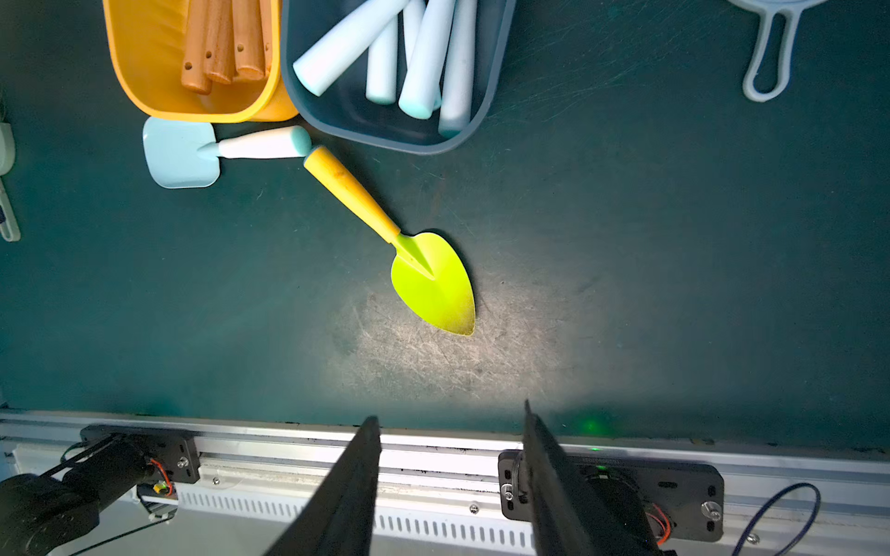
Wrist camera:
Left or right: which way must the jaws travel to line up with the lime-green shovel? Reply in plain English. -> Left.
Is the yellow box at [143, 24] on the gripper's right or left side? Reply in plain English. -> Left, that's it.
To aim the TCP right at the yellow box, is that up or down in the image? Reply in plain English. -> Looks like up.
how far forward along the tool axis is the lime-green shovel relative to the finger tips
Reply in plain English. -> The lime-green shovel: 8.1 inches.
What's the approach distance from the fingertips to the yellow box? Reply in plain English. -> 10.6 inches forward.
